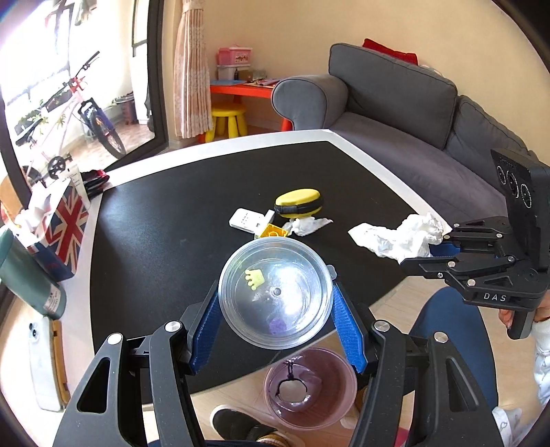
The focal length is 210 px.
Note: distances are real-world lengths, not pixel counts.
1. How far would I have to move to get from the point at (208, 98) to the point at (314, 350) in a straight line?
1473 mm
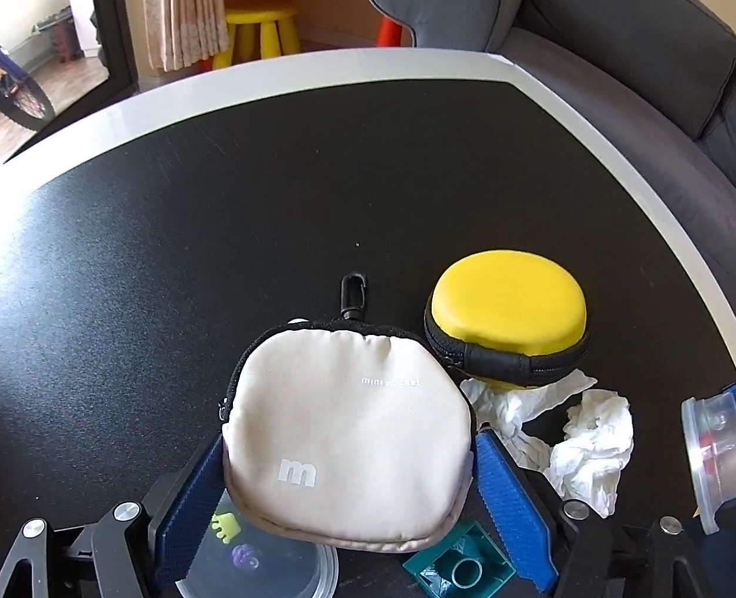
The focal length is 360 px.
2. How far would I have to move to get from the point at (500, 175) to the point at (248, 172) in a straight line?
182 mm
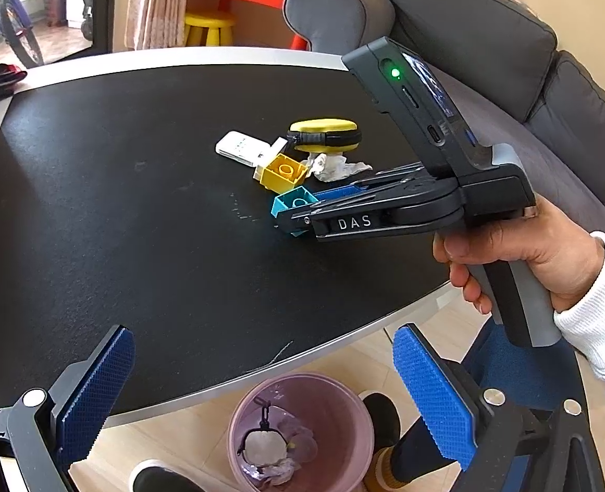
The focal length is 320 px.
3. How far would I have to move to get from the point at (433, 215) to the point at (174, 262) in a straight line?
173 mm
